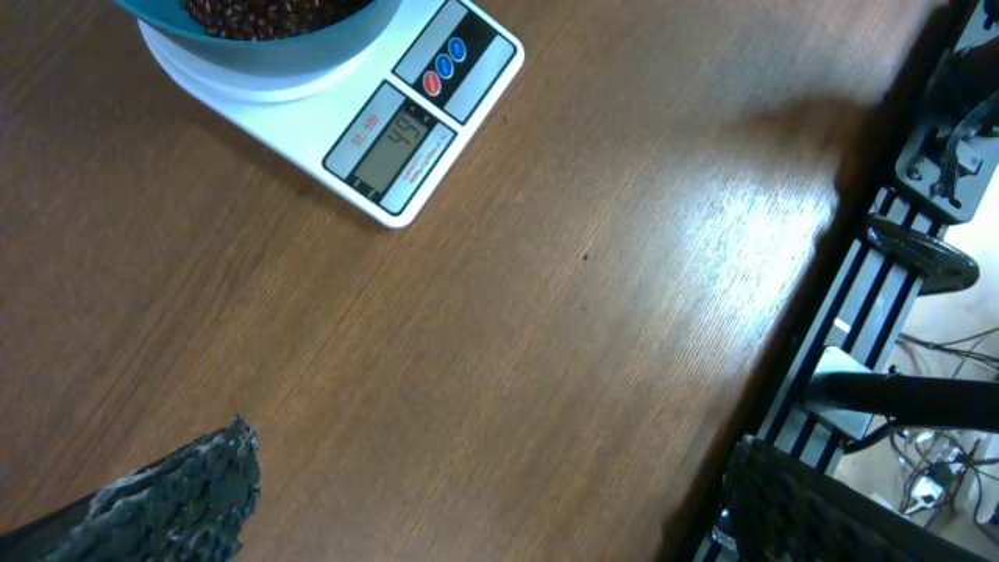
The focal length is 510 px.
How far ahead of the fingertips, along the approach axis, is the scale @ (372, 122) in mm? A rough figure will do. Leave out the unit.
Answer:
250
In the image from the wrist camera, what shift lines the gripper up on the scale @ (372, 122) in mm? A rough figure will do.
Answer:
left by 78, up by 23
